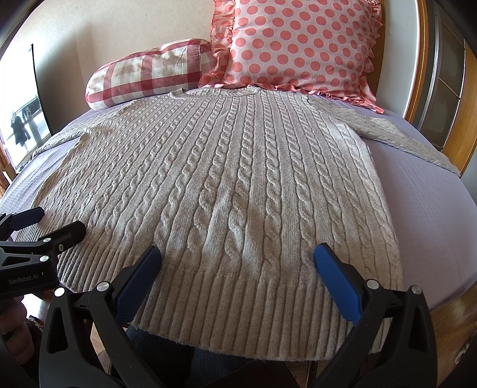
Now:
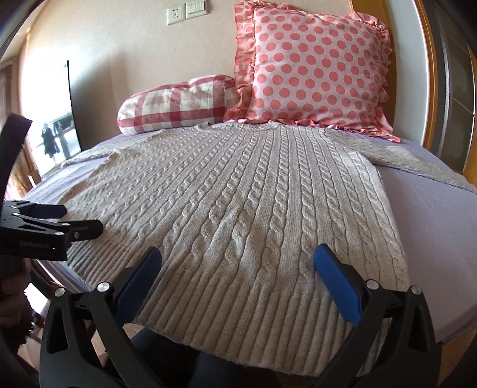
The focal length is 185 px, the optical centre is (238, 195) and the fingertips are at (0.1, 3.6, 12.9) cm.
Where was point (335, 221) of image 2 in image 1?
[330, 203]
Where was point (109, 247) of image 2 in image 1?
[97, 251]
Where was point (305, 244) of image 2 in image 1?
[304, 232]
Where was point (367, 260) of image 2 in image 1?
[363, 245]
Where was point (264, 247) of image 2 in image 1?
[264, 236]
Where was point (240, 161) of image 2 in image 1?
[223, 133]
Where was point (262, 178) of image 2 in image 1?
[250, 153]
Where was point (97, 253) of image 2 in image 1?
[86, 262]
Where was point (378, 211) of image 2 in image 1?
[370, 191]
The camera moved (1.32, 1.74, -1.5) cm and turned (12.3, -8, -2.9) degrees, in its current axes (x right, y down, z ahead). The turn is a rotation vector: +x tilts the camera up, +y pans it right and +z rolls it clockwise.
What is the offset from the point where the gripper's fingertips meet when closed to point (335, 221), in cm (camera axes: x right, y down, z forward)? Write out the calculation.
Match in image 1: (330, 203)
Lens distortion: noticeable, but triangulation still works here
Without the rotation = (330, 203) rotated by (-12.3, 8, 2.9) degrees = (368, 252)
Shift in x = 368 - 335 = 33 px
Pixels from centre = 368 - 238 = 130 px
Depth = (focal length * move right - pixels from centre * move ahead) / shift = (185 * 1.32 - 130 * (-1.5)) / 33 = (244.2 - (-195)) / 33 = 439.2 / 33 = 13.3 cm
Right of the camera: about 7.7 cm
Down from the camera: about 2.1 cm
Offset = (right, down, depth) - fingertips = (7.7, 2.1, 13.3) - (0.1, 3.6, 12.9) = (7.6, -1.5, 0.4) cm
Between the fingers? no
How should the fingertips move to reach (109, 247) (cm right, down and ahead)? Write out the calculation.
Match in image 1: (97, 251)
Lens distortion: noticeable, but triangulation still works here
Without the rotation = (97, 251) rotated by (-12.3, 8, 2.9) degrees = (121, 283)
Shift in y = 283 - 247 = 36 px
Pixels from centre = 283 - 195 = 88 px
Depth = (focal length * move down - pixels from centre * move ahead) / shift = (185 * 1.74 - 88 * (-1.5)) / 36 = (321.9 - (-132)) / 36 = 453.9 / 36 = 12.6 cm
Right of the camera: about -11.1 cm
Down from the camera: about 4.5 cm
Offset = (right, down, depth) - fingertips = (-11.1, 4.5, 12.6) - (0.1, 3.6, 12.9) = (-11.2, 0.9, -0.3) cm
Between the fingers? no
